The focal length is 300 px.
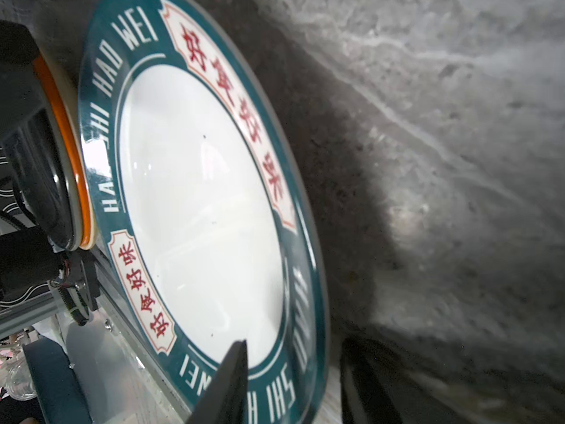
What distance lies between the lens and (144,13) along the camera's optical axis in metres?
0.098

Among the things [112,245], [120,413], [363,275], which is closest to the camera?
[363,275]

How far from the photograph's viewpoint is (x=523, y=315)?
0.061 m

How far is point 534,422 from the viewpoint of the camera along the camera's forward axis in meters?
0.065

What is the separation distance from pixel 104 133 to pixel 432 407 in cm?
18.5

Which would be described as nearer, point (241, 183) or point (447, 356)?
point (447, 356)

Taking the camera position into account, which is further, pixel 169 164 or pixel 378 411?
pixel 169 164

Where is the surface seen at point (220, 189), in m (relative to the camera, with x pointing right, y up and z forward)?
(-0.024, 0.009, 0.115)

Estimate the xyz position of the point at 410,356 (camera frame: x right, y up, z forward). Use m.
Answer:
(0.035, -0.037, 0.083)

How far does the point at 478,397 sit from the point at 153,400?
28.2 centimetres

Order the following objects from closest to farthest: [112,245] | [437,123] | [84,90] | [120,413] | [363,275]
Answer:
1. [437,123]
2. [363,275]
3. [84,90]
4. [112,245]
5. [120,413]

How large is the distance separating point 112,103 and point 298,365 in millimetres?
142

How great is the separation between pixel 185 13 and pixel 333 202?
0.064 metres

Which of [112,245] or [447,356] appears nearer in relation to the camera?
[447,356]

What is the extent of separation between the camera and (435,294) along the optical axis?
7.2 centimetres

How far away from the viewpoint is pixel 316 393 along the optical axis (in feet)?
0.283

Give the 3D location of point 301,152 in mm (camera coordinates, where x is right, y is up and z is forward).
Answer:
(6, 17, 88)

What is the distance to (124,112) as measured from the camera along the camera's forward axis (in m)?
0.147

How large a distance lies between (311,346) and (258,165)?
1.98 inches

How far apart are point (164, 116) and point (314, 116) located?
0.074m

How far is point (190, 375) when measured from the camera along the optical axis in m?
0.167

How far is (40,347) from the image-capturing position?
741 millimetres

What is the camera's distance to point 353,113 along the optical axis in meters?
0.073
